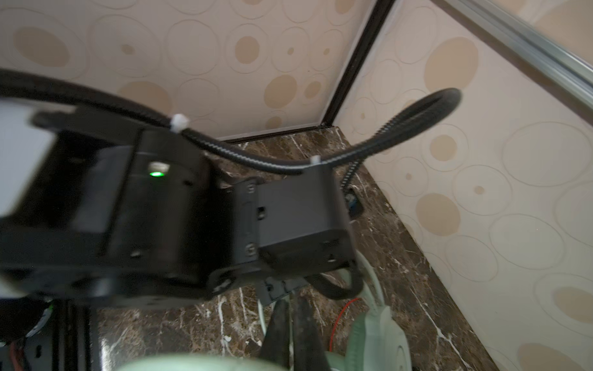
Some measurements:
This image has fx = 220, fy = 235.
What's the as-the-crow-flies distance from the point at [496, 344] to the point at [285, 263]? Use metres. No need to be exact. 0.66 m
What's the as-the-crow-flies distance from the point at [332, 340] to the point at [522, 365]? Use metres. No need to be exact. 0.42 m
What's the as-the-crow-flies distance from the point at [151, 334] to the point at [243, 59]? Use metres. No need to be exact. 0.54 m
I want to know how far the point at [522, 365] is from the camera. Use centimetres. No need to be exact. 47 cm
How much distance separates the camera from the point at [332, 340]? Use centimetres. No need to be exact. 43 cm
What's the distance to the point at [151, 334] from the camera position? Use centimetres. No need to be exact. 36 cm
